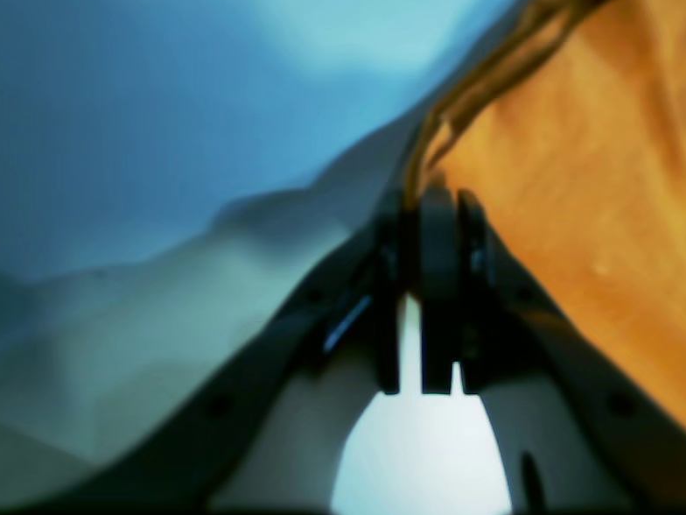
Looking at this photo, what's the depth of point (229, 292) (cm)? about 13.2 cm
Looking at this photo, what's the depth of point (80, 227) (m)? about 0.123 m
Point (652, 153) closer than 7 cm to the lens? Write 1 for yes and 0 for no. 0
